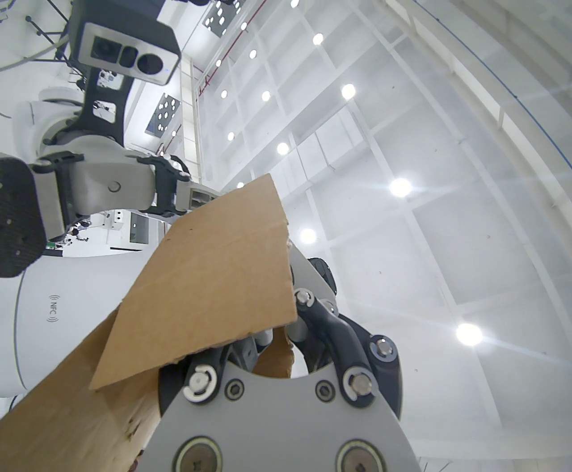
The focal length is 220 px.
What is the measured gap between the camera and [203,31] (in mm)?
6743

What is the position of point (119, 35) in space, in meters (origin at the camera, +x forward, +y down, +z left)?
(0.119, -0.127, 0.098)

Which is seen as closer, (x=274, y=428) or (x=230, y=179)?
(x=274, y=428)

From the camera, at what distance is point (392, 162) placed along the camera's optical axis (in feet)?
12.890

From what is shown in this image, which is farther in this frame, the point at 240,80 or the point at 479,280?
the point at 240,80

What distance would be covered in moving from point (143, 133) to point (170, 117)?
1057 millimetres

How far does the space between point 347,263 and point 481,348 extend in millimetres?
2382

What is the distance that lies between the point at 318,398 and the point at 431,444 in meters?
5.050

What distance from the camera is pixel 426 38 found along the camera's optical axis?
344.4 centimetres

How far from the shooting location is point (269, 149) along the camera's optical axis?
235.29 inches

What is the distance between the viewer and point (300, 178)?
17.512 ft

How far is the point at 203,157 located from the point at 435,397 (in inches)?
343.57

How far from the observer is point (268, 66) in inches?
240.22

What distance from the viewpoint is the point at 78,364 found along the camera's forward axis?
0.211 feet

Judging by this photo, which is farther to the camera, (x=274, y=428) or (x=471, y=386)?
(x=471, y=386)

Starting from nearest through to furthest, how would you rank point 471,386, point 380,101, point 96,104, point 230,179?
point 96,104
point 471,386
point 380,101
point 230,179

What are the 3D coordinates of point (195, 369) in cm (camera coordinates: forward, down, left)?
(6.5, 4.0, 2.6)

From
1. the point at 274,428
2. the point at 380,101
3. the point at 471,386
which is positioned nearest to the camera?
the point at 274,428

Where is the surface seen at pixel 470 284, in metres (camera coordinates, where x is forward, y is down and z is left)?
(3.118, 0.652, -2.935)

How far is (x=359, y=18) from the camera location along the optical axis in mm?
4450

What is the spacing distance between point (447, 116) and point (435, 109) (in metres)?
0.248

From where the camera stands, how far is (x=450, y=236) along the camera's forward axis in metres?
3.336

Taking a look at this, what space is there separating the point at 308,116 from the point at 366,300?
4.478 meters
